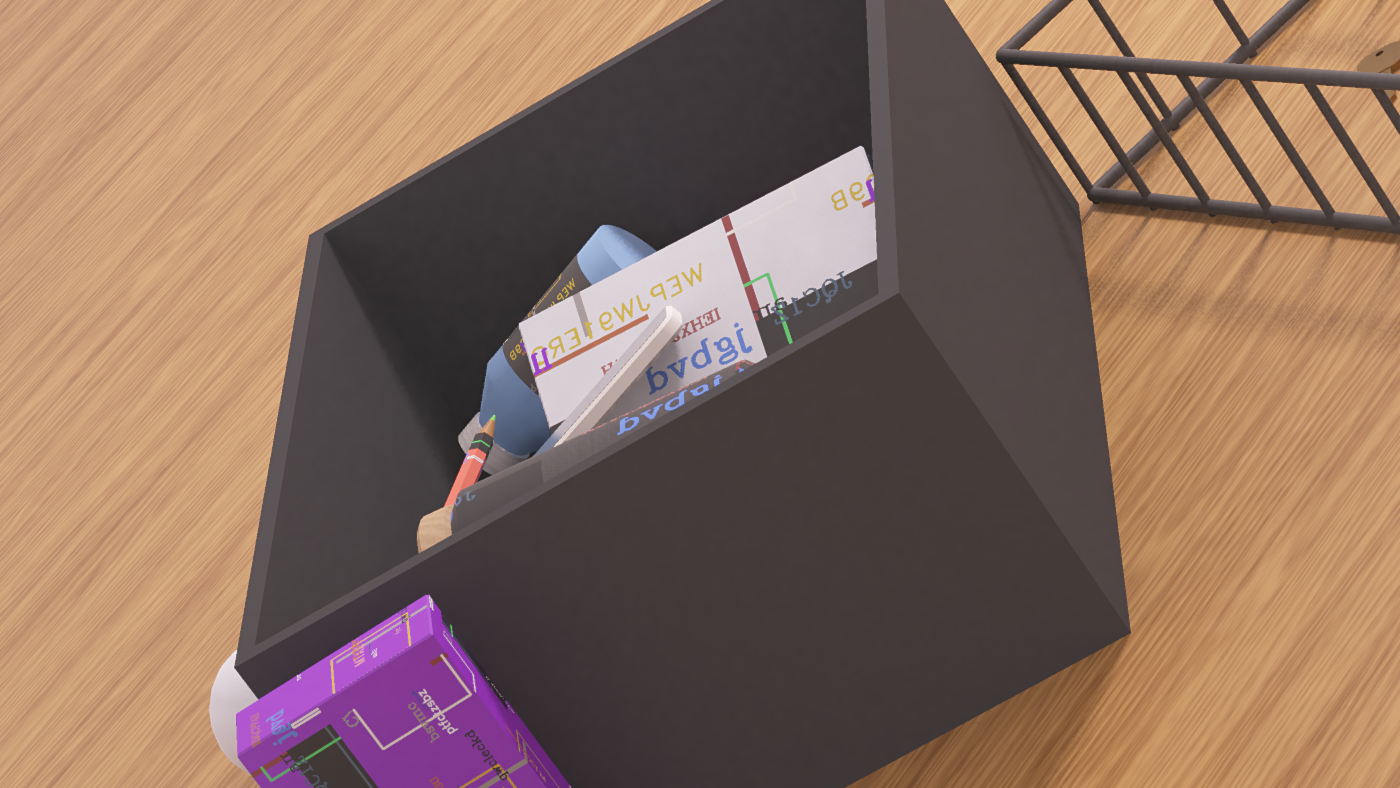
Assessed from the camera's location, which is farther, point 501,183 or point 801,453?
point 501,183

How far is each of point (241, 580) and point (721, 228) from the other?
48.3 cm

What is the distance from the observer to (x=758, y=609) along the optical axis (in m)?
2.161

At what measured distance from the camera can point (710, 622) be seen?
2164 mm

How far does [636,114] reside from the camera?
249.6 cm

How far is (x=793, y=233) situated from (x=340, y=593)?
23.7 centimetres

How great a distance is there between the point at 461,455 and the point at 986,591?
0.443 m

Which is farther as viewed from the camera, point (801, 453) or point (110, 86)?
point (110, 86)

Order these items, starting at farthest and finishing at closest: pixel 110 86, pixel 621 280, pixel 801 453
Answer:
pixel 110 86 → pixel 621 280 → pixel 801 453

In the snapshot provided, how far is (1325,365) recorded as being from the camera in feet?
7.395

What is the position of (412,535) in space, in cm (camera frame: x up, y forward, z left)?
(-6.1, 242.1, 12.3)

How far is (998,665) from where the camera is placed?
2.171 metres

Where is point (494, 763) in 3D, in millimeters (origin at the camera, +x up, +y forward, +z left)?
(-138, 2118, 77)

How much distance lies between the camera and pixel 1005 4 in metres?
2.770

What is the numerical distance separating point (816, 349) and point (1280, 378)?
0.245 metres

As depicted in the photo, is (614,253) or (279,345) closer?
(614,253)

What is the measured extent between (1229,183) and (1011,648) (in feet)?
1.166

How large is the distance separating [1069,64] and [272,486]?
0.397 meters

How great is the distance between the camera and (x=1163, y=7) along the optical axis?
2651 mm

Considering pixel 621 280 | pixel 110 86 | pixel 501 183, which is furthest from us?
pixel 110 86

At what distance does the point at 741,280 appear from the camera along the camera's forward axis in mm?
2319

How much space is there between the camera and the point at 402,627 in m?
2.116

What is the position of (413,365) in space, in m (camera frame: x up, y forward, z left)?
(0.013, 2.544, 0.129)
